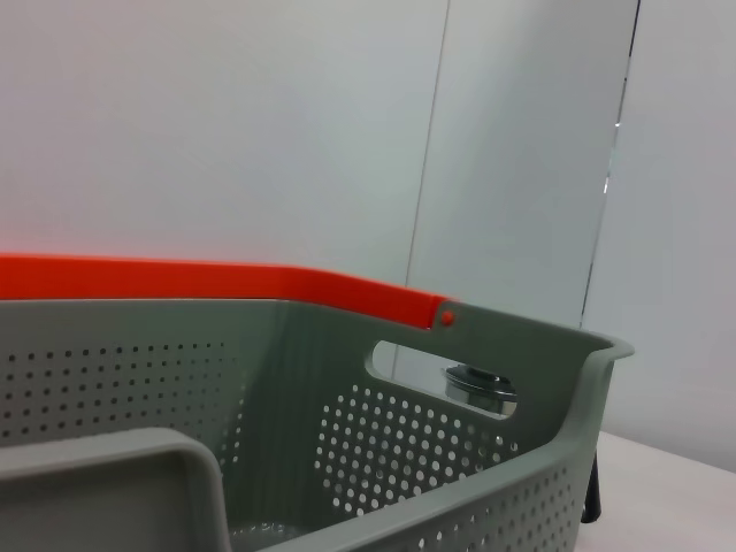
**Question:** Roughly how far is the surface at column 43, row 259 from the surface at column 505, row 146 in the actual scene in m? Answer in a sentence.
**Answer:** From the surface at column 43, row 259 to the surface at column 505, row 146 it is 0.487 m.

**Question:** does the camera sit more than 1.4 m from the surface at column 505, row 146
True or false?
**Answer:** False.

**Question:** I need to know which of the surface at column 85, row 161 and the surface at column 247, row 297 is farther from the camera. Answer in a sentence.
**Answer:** Seen from the camera, of the surface at column 85, row 161 and the surface at column 247, row 297 the further one is the surface at column 247, row 297.

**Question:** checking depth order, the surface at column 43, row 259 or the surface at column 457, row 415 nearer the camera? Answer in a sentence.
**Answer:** In the depth comparison of the surface at column 43, row 259 and the surface at column 457, row 415, the closer one is the surface at column 43, row 259.

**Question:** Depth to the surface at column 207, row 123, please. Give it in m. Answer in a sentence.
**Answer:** The range from the camera to the surface at column 207, row 123 is 0.446 m.

